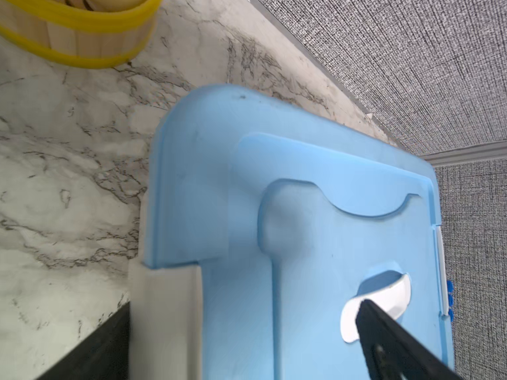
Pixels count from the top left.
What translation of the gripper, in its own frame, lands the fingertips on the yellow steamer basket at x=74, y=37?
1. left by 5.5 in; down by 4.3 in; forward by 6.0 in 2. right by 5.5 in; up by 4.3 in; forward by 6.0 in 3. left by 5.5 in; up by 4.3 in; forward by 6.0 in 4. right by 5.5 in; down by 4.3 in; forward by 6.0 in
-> 3. left by 5.5 in; up by 4.3 in; forward by 6.0 in
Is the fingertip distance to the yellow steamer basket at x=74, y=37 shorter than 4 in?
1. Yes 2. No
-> 2. No
